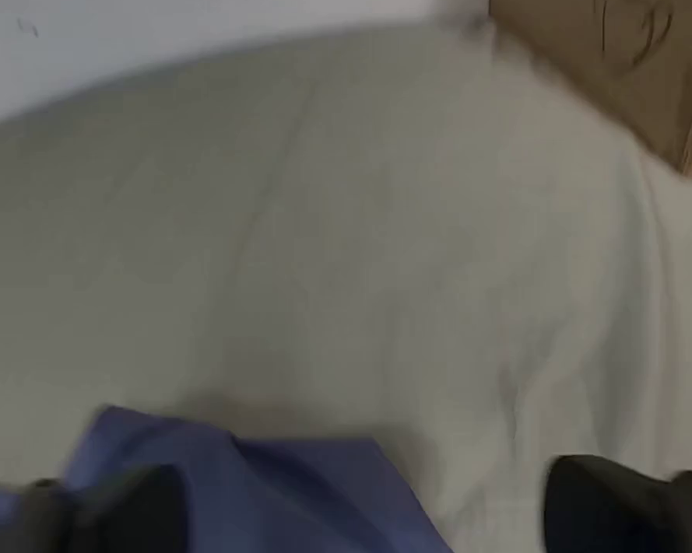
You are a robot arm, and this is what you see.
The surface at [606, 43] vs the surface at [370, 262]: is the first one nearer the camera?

No.

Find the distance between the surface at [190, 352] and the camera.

25.6 cm from the camera.

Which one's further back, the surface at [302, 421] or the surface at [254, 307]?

The surface at [254, 307] is more distant.

